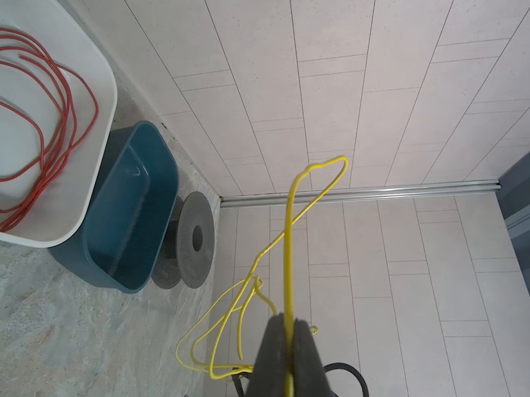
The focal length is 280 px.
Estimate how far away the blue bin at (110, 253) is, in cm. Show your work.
Actual size ≈ 24.8 cm
Edges: (89, 282), (163, 140)
Size in pixels = √((163 − 89)² + (282 − 140)²) = 160 px
Distance = focal length × actual size / size in pixels = 280 × 24.8 / 160 = 43.4 cm
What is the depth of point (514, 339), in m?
0.787
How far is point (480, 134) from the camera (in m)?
0.745
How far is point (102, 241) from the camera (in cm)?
45.1
